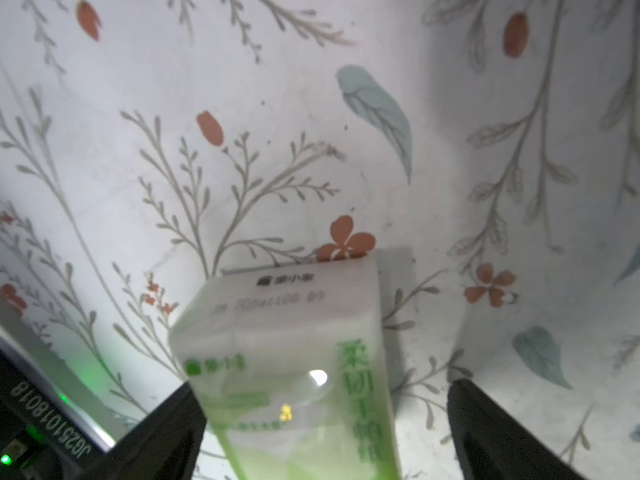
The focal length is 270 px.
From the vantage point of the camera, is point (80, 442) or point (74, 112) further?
point (80, 442)

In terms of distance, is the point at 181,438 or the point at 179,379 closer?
the point at 181,438

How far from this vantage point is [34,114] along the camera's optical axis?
79 mm

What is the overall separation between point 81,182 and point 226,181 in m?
0.047

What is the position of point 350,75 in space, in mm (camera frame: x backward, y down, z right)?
(-68, -39, 8)

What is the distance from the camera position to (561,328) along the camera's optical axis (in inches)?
3.43

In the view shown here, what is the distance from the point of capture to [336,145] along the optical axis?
74 mm

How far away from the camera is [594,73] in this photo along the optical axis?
0.063m

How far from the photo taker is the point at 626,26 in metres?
0.060

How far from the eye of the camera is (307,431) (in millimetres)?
70

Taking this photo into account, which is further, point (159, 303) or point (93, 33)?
point (159, 303)

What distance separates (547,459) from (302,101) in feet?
0.323

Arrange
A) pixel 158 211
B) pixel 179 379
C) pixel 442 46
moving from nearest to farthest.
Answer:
pixel 442 46 → pixel 158 211 → pixel 179 379

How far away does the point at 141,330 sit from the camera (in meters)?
0.104

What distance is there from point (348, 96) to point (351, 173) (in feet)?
0.060

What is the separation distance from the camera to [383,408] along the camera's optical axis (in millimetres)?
67

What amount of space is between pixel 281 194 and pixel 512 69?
0.065 metres

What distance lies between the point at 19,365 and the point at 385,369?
0.154 metres

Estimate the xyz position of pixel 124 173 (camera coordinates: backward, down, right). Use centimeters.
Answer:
(-8.3, -1.9, -5.9)

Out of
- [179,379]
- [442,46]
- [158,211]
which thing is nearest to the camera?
[442,46]

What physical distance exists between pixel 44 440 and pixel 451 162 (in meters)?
0.195

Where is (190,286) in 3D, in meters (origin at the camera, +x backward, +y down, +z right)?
(-0.095, 0.015, -0.045)

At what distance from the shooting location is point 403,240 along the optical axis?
0.082m
